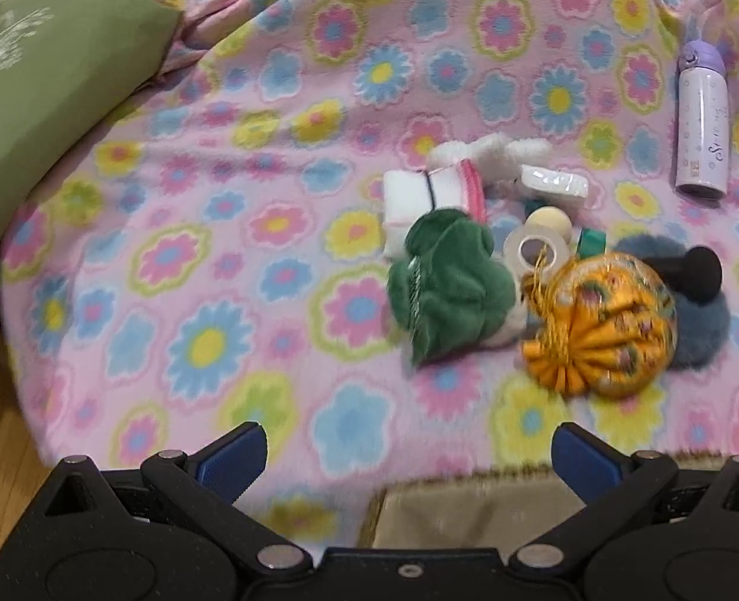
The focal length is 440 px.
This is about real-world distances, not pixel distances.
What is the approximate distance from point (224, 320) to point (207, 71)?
345 millimetres

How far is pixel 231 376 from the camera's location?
0.875 feet

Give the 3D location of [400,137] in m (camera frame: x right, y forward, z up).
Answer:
(0.030, 0.443, 0.172)

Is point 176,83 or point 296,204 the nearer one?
point 296,204

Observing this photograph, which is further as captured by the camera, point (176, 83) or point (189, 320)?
point (176, 83)

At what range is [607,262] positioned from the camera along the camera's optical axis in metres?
0.220

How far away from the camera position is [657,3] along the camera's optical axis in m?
0.344

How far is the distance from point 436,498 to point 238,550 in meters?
0.173

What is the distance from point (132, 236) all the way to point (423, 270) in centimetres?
27.4

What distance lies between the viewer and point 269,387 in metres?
0.259

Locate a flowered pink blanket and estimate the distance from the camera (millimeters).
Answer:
(218,270), 327 millimeters

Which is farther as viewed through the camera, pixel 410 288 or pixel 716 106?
pixel 716 106

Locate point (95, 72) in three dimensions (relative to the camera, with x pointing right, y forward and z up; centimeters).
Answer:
(-28.6, 34.3, 23.5)

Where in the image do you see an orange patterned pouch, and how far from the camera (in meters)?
(606,325), 0.209 meters

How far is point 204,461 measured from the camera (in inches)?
4.04

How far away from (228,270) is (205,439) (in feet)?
0.443

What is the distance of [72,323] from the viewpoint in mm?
309

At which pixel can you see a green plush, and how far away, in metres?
[450,287], 0.230 metres

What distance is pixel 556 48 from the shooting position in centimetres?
38.4

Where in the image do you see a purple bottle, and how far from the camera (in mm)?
(702, 121), 351 mm

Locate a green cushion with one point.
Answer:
(24,110)

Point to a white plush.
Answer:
[479, 166]

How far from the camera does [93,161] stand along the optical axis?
365 mm
